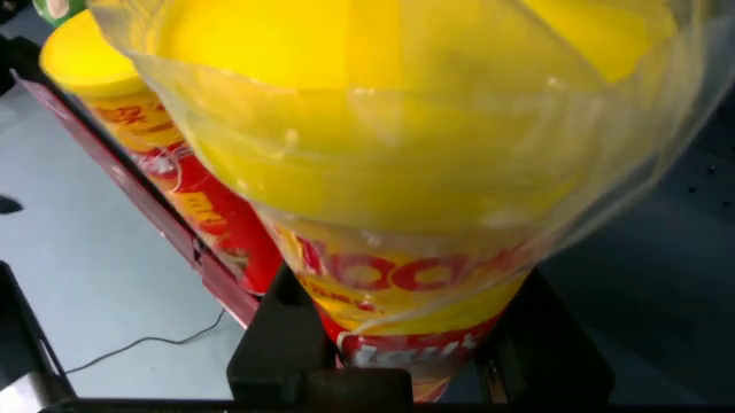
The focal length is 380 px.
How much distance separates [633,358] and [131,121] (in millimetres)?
322

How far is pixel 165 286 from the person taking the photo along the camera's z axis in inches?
52.31

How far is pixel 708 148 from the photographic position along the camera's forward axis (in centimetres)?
28.8

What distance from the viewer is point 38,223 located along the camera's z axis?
5.087 ft

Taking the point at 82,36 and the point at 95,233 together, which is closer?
the point at 82,36

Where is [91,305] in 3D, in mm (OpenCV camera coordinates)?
(-976, 348, 1347)

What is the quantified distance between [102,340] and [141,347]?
15.7cm

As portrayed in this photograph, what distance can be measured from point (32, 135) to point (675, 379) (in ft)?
7.98

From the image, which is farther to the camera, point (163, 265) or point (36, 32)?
point (163, 265)

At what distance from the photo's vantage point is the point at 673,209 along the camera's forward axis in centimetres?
31.3

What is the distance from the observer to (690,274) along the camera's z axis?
0.925ft

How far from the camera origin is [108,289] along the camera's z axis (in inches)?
53.72

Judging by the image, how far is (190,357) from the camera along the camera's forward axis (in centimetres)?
120.0

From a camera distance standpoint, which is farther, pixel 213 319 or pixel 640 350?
pixel 213 319

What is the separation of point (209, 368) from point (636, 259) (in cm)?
120.7

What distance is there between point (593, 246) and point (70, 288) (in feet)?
5.54

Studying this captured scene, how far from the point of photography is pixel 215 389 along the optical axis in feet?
3.73

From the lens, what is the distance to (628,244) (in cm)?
30.1

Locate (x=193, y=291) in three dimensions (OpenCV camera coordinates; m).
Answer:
(-0.590, 0.288, 1.296)

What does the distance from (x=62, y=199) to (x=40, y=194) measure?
0.12m

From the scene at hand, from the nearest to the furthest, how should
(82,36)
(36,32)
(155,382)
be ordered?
(82,36)
(36,32)
(155,382)

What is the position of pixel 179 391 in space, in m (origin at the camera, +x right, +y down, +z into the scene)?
(-0.564, 0.556, 1.147)

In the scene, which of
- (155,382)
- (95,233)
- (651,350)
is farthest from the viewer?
(95,233)
